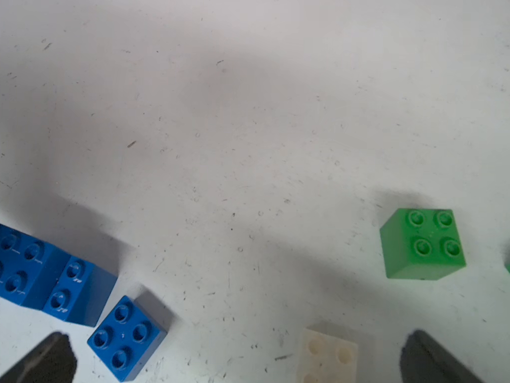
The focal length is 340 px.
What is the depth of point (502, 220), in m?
0.236
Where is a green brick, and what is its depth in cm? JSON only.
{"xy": [424, 253], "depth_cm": 19.2}
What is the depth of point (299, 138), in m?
0.277
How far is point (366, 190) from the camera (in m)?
0.253
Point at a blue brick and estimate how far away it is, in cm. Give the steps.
Pixel: (128, 336)
Edge pixels: (102, 321), (148, 359)
Apparent size = sqrt((148 - 102)**2 + (359 - 321)**2) = 60 px
True size ~ 3.5 cm
Depth = focal length * true size / apparent size = 340 * 3.5 / 60 = 19.8 cm
